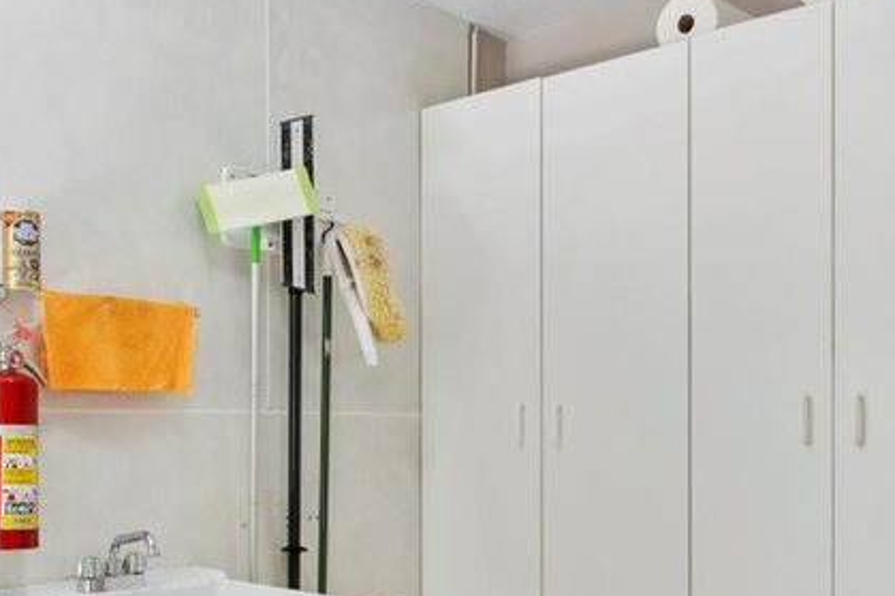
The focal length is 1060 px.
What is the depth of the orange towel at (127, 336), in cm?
217.6
